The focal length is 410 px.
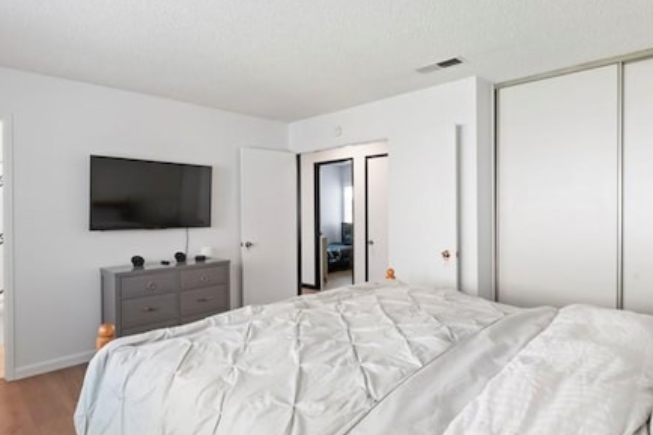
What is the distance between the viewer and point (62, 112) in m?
3.43

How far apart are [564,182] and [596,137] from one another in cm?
39

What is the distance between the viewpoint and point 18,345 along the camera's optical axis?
321cm

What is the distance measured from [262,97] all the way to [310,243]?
270 centimetres

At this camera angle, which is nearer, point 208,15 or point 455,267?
point 208,15

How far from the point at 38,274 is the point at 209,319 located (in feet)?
7.01

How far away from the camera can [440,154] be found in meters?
3.48

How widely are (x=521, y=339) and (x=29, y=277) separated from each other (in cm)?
349

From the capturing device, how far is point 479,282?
344 cm

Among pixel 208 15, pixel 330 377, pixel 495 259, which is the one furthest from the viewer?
pixel 495 259

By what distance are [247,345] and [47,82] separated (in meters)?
2.99

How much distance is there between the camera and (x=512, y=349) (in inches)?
65.4

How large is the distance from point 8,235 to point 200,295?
153 cm

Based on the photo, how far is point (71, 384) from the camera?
3.08m

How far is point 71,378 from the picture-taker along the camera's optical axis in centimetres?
319

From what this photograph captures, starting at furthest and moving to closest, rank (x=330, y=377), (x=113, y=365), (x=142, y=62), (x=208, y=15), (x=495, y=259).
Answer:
(x=495, y=259) > (x=142, y=62) > (x=208, y=15) > (x=113, y=365) > (x=330, y=377)

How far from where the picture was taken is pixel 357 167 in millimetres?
6067

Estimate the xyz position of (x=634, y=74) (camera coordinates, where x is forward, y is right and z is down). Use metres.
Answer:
(2.83, 2.15, -1.00)

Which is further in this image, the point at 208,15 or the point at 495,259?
the point at 495,259

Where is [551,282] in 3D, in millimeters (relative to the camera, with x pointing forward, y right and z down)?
(3250, 1801, 516)

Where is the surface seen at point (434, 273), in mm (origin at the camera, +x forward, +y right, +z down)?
(3624, 958, 492)

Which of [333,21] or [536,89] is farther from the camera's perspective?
[536,89]

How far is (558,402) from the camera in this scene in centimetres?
112
